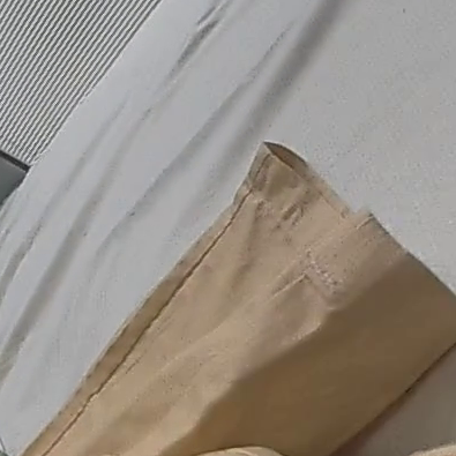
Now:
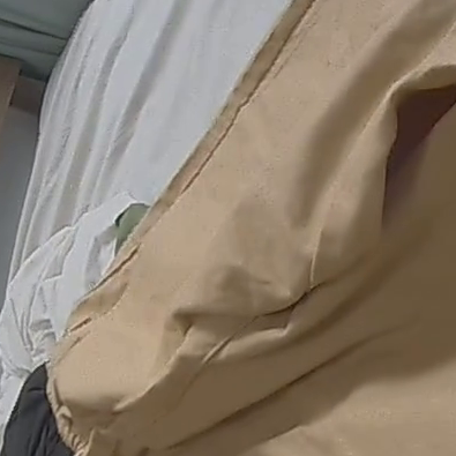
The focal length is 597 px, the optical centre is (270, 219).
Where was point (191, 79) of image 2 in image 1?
[65, 330]
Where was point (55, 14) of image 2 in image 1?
out of view
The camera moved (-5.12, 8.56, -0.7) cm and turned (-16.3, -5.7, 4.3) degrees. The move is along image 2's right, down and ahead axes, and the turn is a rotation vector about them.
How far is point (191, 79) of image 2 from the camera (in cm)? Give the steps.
Match in image 1: (65, 330)
Lens distortion: too large to triangulate
Estimated depth ≈ 51.7 cm
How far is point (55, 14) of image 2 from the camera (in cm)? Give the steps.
Match in image 1: out of view, so can't triangulate
Estimated depth ≈ 128.0 cm
